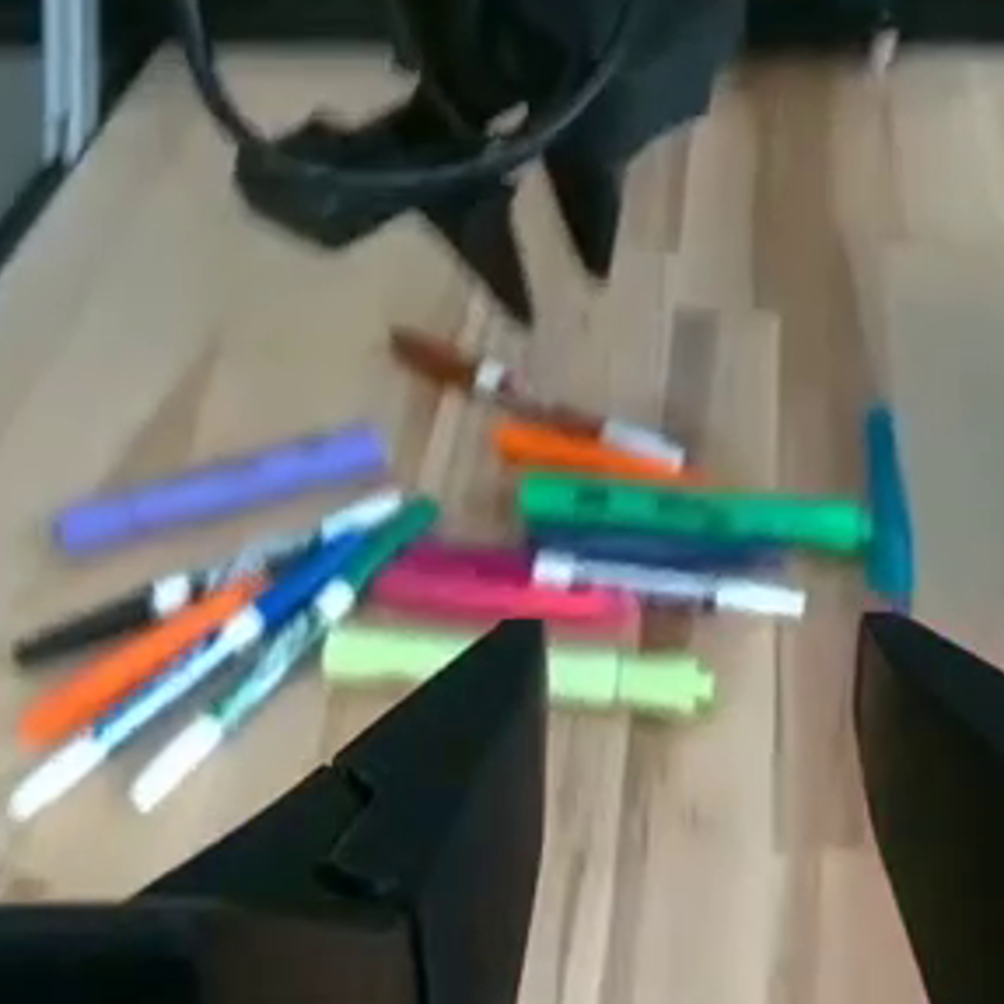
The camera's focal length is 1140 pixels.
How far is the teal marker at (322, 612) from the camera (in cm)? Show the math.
Physical size ~ 13.6 cm
Edges: (135, 806), (432, 500)
Size in pixels = sqrt((432 - 135)**2 + (806 - 500)**2) = 426 px
Distance from the camera = focal length * physical size / size in pixels = 1140 * 13.6 / 426 = 36.4 cm
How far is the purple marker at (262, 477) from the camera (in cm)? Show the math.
Physical size ~ 11.9 cm
Edges: (54, 534), (381, 445)
Size in pixels = sqrt((381 - 54)**2 + (534 - 445)**2) = 339 px
Distance from the camera = focal length * physical size / size in pixels = 1140 * 11.9 / 339 = 40.0 cm
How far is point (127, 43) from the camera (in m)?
0.646
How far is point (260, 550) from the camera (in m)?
0.397
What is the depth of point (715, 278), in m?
0.493
